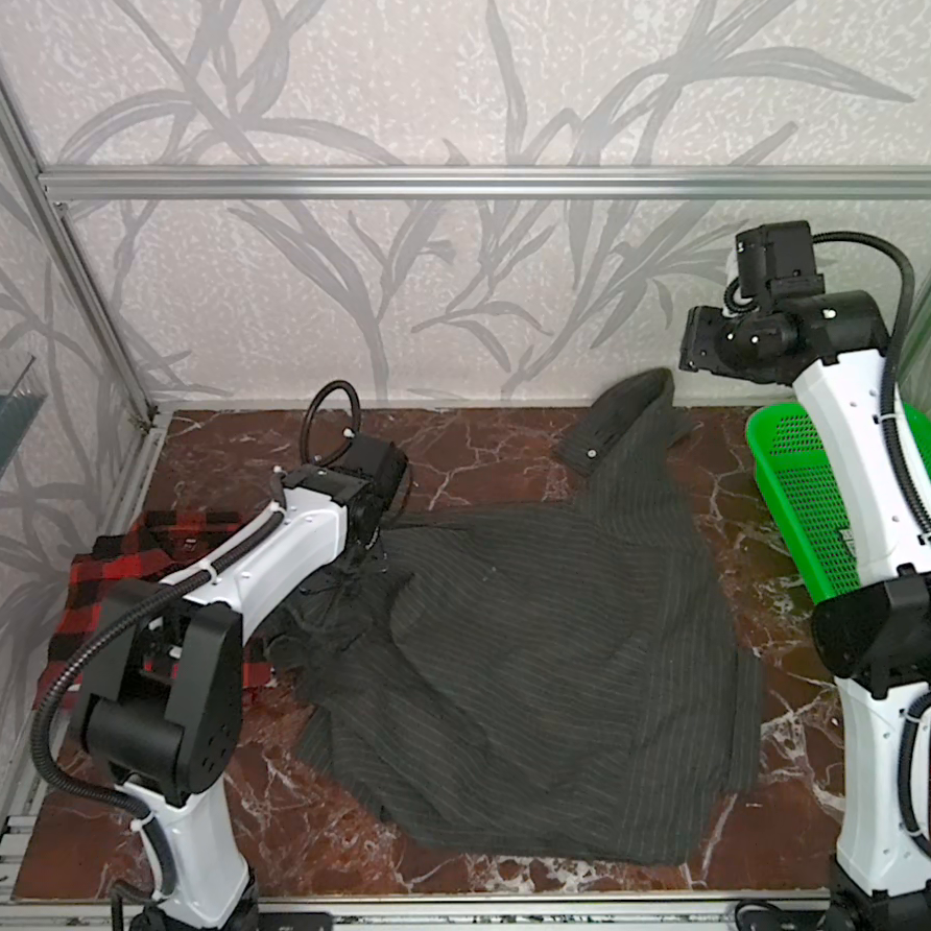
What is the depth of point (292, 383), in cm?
125.6
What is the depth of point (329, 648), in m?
0.948
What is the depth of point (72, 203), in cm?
99.7
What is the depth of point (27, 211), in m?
0.978
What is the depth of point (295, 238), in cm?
105.8
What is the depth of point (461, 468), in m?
1.171
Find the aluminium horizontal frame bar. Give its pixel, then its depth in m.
(63, 189), 0.967 m
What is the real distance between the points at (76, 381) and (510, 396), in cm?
66.0
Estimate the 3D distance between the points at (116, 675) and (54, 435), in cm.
67.6
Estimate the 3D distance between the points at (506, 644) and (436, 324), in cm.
50.2
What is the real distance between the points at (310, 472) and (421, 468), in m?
0.471
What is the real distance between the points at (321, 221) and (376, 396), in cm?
32.8
